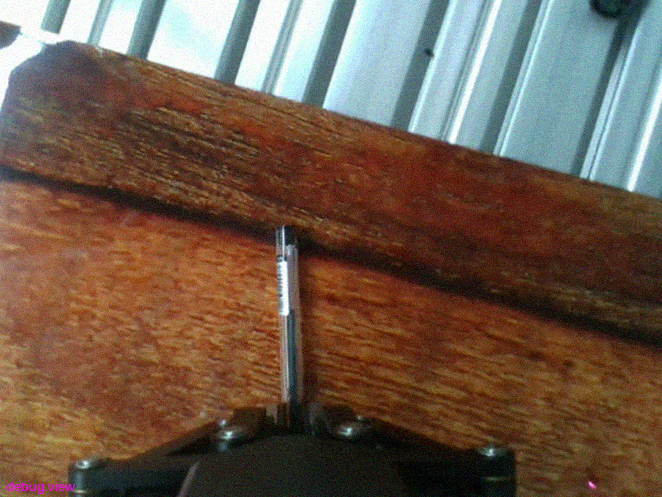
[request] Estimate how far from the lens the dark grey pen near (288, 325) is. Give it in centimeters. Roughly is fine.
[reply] 26 cm
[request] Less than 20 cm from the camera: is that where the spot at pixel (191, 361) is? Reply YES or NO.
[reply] NO
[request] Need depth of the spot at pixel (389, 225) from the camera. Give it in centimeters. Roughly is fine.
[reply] 27 cm
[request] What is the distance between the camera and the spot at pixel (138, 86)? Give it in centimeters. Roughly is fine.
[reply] 27 cm
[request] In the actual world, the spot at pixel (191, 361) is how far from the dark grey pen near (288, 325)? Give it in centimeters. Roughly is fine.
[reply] 5 cm
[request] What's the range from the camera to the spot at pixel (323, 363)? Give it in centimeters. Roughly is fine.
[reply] 27 cm
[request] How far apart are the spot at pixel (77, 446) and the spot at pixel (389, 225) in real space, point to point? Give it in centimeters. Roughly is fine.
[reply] 16 cm
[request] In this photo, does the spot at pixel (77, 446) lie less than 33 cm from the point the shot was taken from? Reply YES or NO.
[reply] YES
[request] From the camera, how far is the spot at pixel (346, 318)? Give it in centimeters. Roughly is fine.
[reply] 27 cm
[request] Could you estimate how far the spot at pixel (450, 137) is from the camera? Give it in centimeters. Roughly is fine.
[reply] 27 cm
